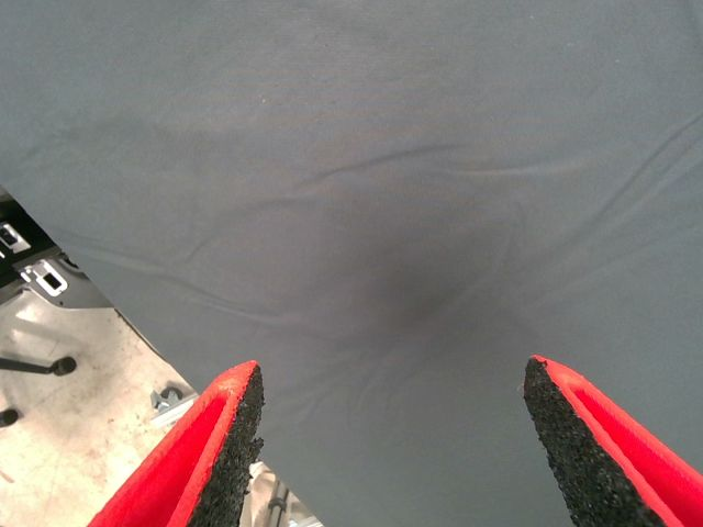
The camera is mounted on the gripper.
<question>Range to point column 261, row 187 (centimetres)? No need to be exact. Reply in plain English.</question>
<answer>The camera is 29 cm from point column 261, row 187.</answer>
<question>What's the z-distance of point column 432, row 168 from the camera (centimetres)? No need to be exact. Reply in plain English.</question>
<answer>28 cm from the camera.</answer>
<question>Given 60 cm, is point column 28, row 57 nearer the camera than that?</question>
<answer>yes</answer>
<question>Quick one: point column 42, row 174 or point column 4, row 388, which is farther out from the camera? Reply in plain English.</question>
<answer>It would be point column 4, row 388.</answer>
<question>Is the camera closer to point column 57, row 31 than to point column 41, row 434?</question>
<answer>yes</answer>
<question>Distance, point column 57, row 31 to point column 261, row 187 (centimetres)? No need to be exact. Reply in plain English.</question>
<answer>Just about 15 cm.</answer>
